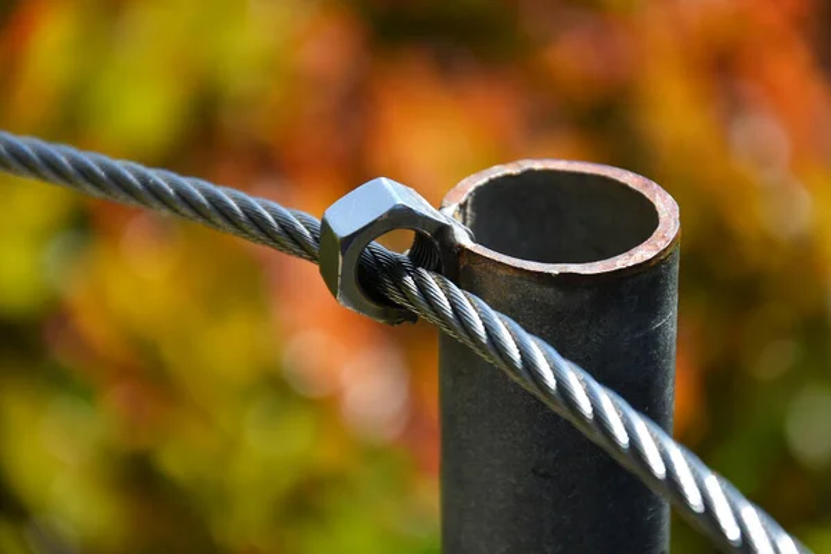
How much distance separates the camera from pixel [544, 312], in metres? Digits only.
0.328

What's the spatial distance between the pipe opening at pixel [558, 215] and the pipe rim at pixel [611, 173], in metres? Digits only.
0.015

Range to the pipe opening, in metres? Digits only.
0.367

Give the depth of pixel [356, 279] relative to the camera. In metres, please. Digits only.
0.331

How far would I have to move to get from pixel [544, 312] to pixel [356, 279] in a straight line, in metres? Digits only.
0.035

